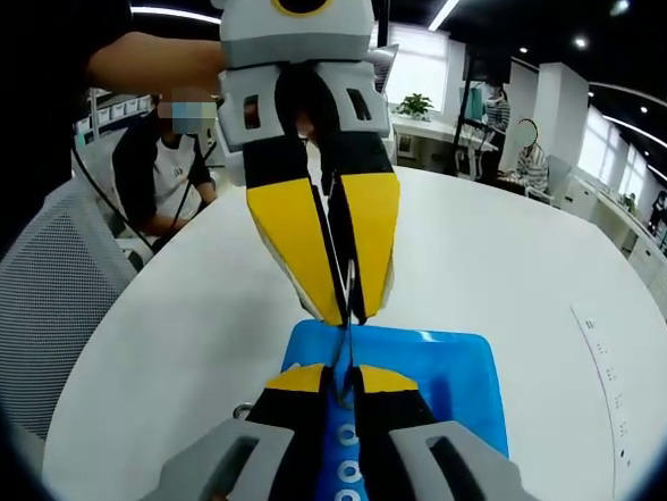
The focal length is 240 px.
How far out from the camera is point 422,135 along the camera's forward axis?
1.753 metres

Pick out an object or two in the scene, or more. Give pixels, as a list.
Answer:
- thin metal tweezers [343, 342]

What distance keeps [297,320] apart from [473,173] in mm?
2188

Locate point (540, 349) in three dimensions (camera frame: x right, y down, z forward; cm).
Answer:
(21.1, 10.0, 16.1)

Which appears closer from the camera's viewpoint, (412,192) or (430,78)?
(412,192)

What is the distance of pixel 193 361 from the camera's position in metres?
0.155

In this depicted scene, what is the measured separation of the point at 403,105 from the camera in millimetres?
2522

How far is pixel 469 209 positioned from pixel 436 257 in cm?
20.6

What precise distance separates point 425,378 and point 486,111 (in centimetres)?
183.3

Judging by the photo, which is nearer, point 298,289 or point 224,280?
point 298,289

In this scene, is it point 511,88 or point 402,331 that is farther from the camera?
point 511,88

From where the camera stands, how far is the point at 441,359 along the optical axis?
138mm

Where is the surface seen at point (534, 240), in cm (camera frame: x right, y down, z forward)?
(37.9, -2.3, 33.5)

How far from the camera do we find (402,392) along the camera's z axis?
7.6 cm

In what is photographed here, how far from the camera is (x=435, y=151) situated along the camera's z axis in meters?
2.363

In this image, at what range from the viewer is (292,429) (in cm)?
5.5

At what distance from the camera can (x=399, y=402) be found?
6.9 cm

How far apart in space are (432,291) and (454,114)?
4.112m
